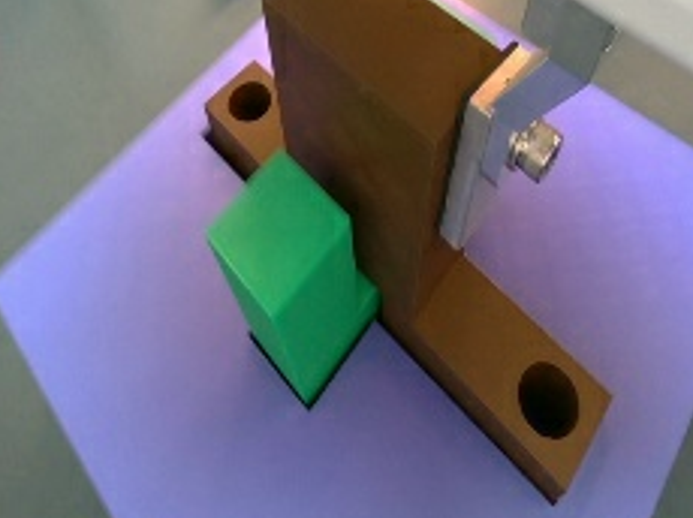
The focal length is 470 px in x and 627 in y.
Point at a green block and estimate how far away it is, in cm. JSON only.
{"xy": [284, 248], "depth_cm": 12.9}
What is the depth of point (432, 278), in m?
0.170
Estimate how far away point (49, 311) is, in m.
0.190
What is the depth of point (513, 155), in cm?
11.3
